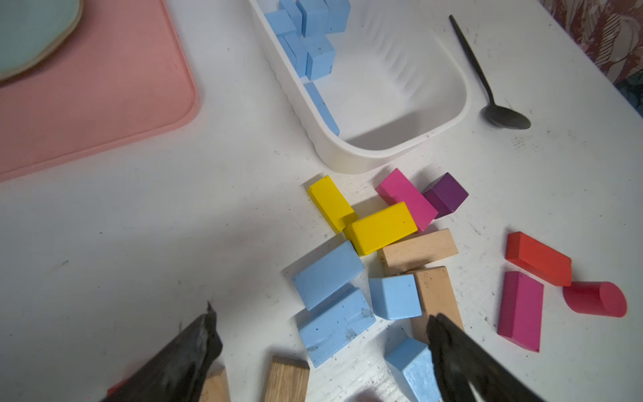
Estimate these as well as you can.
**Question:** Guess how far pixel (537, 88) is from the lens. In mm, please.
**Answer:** 333mm

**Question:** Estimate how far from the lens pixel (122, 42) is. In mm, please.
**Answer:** 246mm

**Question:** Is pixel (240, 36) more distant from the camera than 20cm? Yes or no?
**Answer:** yes

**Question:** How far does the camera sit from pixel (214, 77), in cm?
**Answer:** 25.4cm

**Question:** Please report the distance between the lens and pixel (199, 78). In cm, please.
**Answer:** 25.1cm

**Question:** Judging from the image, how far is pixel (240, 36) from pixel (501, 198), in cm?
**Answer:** 36.4cm

